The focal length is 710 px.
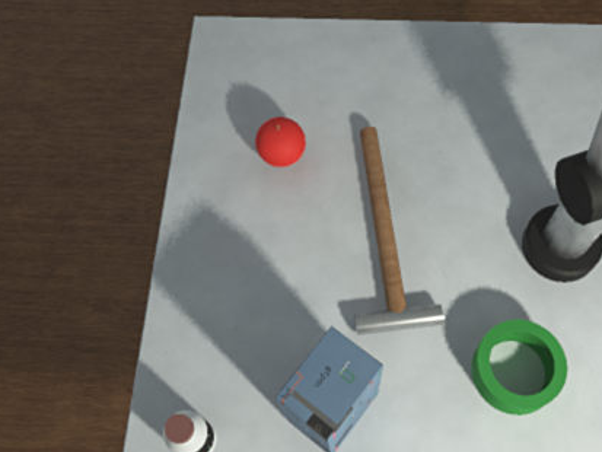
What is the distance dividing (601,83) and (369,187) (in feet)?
1.294

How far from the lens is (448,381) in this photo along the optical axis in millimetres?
880

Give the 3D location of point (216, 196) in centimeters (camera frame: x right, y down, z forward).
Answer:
(-11.8, -4.2, 100.2)

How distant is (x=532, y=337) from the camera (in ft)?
2.811

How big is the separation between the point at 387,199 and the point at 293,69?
0.881 ft

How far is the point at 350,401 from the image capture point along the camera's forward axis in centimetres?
71.8

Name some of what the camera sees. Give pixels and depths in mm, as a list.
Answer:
- bottle (190, 435): 777 mm
- box (331, 390): 724 mm
- hammer (388, 255): 923 mm

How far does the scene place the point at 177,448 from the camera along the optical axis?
2.602ft

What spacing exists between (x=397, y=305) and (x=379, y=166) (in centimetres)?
20.0

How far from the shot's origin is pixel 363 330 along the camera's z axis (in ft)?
2.923

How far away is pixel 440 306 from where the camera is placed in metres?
0.893

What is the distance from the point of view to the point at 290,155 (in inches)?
38.12

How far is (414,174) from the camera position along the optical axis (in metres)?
0.996

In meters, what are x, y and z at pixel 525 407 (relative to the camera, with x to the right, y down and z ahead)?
(0.259, 0.209, 0.815)

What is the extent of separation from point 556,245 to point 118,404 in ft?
4.169
